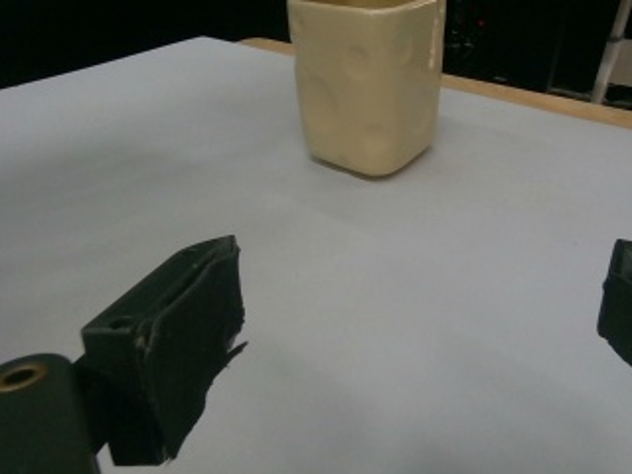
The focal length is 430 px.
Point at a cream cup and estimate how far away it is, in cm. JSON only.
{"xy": [368, 83], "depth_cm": 25.7}
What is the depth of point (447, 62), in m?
1.747
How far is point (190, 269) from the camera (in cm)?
7.5
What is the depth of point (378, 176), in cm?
31.0
